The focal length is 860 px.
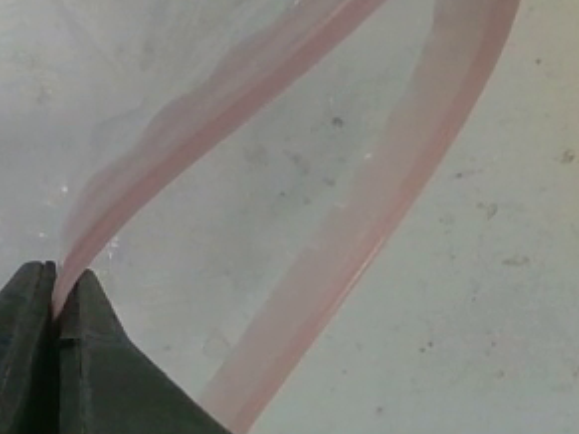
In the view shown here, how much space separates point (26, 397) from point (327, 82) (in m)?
0.248

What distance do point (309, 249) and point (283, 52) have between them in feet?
0.245

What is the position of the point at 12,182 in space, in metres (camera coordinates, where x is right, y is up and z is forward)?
(-0.098, 0.012, 0.296)

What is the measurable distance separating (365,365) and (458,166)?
0.084 m

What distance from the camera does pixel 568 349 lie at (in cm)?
37.9

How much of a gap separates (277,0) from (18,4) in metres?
0.094

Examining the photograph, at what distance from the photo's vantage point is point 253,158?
0.324 meters

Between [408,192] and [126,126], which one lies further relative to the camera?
[408,192]

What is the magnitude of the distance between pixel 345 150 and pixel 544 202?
0.275 feet

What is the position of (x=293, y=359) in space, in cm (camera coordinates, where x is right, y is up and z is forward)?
(0.0, -5.4, 34.2)

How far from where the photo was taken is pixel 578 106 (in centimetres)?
36.1

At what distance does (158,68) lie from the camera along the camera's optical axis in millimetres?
307

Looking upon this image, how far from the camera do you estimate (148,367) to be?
95 millimetres

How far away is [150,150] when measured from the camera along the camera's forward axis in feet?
1.019

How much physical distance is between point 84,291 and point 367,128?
0.728ft

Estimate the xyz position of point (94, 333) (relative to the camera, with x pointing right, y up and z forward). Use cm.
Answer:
(-2.5, -1.5, 10.7)

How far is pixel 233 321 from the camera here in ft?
1.089

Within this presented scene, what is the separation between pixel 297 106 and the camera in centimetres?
32.5

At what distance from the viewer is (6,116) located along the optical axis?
29.2 cm

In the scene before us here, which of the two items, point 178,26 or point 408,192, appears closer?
point 178,26
